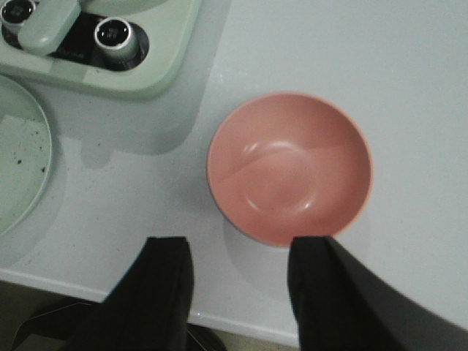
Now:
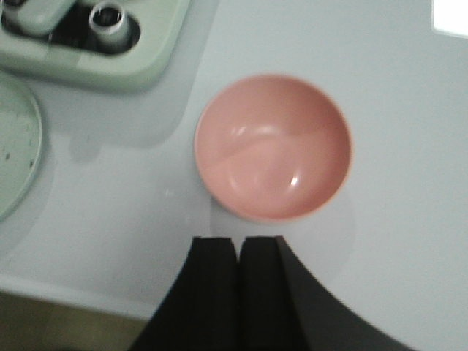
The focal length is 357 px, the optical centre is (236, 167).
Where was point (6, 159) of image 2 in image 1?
[18, 164]
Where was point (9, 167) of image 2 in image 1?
[21, 171]
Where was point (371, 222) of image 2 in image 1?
[386, 239]
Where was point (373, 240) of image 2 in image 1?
[387, 258]
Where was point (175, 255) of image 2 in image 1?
hidden
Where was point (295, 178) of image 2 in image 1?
[311, 194]
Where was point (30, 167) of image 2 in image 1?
[42, 172]
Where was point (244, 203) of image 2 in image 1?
[258, 217]
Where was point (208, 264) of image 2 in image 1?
on the gripper
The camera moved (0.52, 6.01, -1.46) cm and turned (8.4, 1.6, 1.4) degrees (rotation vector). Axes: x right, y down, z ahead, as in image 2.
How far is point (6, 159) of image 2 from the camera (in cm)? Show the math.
Same point in image 1: (18, 164)
Lens distortion: small
With the camera's turn undone = (18, 164) rotated by (-8.4, -1.6, -1.4) degrees = (2, 223)
Shift in y = 223 − 159 = 64 px
Pixels from centre = 223 − 167 = 56 px
Depth = (focal length × move down − pixels from centre × move ahead) / shift = (357 × 6.01 − 56 × (-1.46)) / 64 = (2145.57 − (-81.76)) / 64 = 2227.33 / 64 = 34.8 cm
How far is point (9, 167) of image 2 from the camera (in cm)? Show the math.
Same point in image 1: (21, 171)
Lens distortion: small
With the camera's turn undone = (21, 171) rotated by (-8.4, -1.6, -1.4) degrees = (5, 230)
Shift in y = 230 − 167 = 63 px
Pixels from centre = 230 − 167 = 63 px
Depth = (focal length × move down − pixels from centre × move ahead) / shift = (357 × 6.01 − 63 × (-1.46)) / 63 = (2145.57 − (-91.98)) / 63 = 2237.55 / 63 = 35.5 cm
